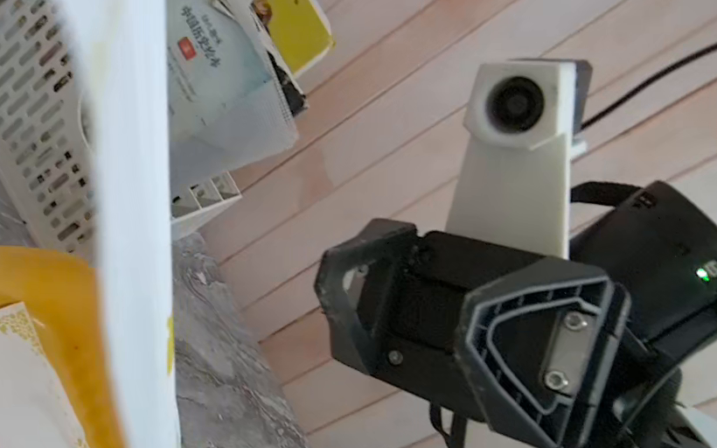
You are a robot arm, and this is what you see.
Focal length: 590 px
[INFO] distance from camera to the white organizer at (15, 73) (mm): 423
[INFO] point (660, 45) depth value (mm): 760
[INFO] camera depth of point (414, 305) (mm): 283
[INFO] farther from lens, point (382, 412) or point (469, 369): point (382, 412)
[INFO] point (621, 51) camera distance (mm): 762
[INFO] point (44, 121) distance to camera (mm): 426
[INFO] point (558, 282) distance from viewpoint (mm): 246
